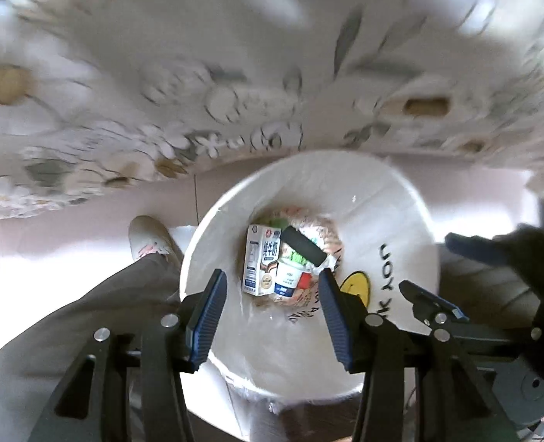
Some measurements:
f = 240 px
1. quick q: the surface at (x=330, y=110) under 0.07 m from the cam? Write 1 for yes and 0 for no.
0
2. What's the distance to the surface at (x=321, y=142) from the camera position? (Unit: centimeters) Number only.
19.2
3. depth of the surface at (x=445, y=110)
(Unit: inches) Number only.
4.1
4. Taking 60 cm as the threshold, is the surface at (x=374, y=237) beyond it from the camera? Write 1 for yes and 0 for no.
0
